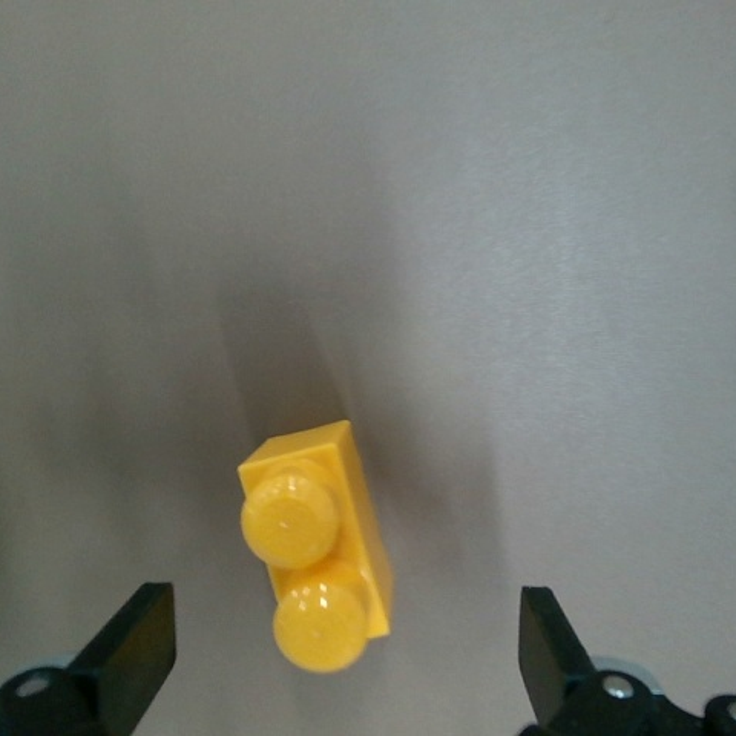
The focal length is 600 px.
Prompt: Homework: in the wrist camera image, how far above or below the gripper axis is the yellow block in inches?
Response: 0.7 inches up

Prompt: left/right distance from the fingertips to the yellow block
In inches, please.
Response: 0.4 inches left

